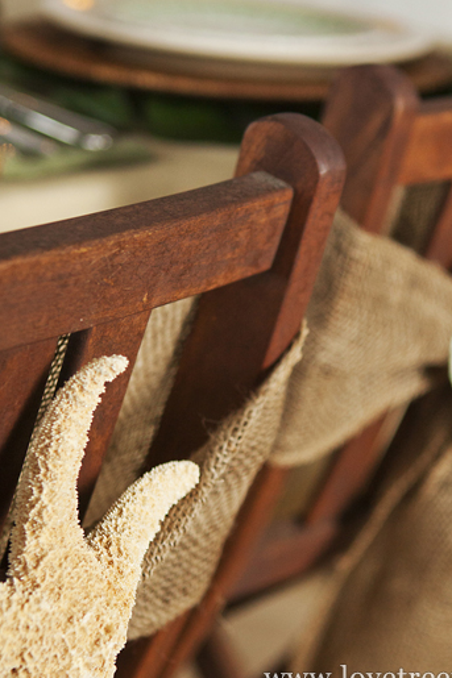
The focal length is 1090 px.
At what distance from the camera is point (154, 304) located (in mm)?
461

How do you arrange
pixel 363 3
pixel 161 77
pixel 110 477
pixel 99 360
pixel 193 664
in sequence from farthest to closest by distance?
pixel 363 3, pixel 193 664, pixel 161 77, pixel 110 477, pixel 99 360

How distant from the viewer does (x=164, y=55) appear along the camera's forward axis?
0.84m

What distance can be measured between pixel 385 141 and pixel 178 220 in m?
0.20

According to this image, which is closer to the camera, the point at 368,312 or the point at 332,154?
the point at 332,154

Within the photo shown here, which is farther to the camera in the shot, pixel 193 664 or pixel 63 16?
pixel 193 664

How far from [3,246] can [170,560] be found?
8.7 inches

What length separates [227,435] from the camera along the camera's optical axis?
0.53 m

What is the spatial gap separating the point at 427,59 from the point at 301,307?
0.49 m

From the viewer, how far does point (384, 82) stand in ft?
1.94

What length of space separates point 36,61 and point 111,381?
16.9 inches

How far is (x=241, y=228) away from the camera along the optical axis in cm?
48

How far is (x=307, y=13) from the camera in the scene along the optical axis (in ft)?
3.43

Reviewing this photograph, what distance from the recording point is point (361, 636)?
91 cm

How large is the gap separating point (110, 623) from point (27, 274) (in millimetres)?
174

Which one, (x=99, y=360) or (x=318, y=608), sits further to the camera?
(x=318, y=608)

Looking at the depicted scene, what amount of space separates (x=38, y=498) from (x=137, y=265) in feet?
0.34

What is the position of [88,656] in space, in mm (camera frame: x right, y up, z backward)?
(-61, -141, -485)

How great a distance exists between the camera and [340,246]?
24.5 inches

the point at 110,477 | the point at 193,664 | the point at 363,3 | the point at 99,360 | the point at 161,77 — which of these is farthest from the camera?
the point at 363,3

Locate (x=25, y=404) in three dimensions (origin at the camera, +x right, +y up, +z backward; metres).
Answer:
(-0.09, -0.03, -0.47)

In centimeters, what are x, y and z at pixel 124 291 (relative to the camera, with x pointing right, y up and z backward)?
(-4, 2, -44)

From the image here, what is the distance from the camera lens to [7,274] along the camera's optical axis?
15.7 inches
